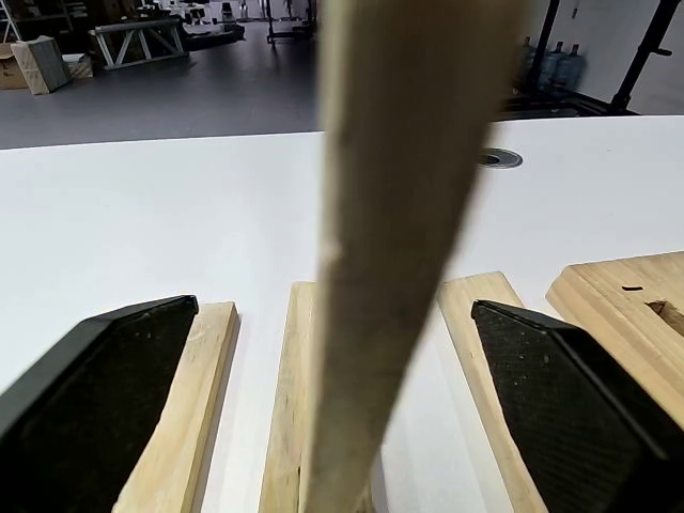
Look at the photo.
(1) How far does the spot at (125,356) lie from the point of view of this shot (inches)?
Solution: Around 2.6 inches.
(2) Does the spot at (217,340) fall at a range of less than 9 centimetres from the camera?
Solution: No.
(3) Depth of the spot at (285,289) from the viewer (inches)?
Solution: Around 8.3 inches.
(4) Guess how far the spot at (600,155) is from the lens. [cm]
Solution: Around 36.6 centimetres.
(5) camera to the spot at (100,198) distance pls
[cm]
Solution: Around 31.4 centimetres.
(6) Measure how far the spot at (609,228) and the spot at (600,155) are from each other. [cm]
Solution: Around 16.7 centimetres.
